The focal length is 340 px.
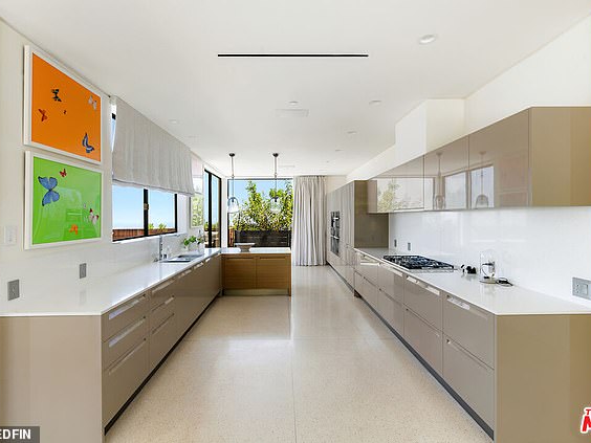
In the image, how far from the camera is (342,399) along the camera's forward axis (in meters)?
2.66

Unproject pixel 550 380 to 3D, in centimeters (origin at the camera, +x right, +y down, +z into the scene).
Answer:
(151, 94, 201)

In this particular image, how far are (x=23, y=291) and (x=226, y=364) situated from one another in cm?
177

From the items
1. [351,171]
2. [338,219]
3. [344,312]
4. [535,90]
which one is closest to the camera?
[535,90]

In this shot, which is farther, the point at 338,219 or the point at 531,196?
the point at 338,219

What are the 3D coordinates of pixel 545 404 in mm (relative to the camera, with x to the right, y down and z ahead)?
(1474, 1082, 2007)

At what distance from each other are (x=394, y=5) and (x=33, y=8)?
2132 mm

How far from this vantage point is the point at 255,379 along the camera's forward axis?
299 cm

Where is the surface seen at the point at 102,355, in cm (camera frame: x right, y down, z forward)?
(-118, 82, 210)

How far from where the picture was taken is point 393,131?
4.85 meters

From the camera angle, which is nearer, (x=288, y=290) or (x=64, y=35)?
(x=64, y=35)

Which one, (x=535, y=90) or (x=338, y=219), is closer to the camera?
(x=535, y=90)

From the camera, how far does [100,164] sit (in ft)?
10.7

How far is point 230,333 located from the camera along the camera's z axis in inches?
164

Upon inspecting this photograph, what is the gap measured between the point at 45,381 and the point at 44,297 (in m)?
0.60

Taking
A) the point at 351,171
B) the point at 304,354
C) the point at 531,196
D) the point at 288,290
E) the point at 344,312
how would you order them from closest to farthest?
the point at 531,196 < the point at 304,354 < the point at 344,312 < the point at 288,290 < the point at 351,171

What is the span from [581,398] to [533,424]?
1.06 ft

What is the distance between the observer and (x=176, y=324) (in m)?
3.60

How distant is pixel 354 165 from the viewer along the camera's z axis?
322 inches

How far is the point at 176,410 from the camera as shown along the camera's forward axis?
255 cm

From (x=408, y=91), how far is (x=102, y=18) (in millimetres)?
2590

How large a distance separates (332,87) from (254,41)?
1041 millimetres

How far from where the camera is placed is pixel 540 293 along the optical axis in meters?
2.47
